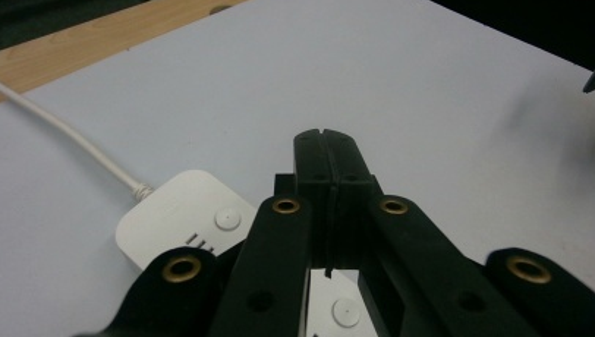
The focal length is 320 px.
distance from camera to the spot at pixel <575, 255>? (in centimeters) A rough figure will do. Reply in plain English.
The spot at pixel <575, 255> has a depth from the camera of 25 cm.
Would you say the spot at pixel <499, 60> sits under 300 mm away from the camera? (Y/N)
N
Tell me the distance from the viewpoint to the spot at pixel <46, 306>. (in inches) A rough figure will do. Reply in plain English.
The estimated depth of the spot at pixel <46, 306> from the camera is 7 in.
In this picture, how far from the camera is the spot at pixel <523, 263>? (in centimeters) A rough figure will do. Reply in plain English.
Relative to the camera, the spot at pixel <523, 263> sits at a depth of 6 cm.
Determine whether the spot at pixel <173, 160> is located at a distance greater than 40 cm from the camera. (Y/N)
N
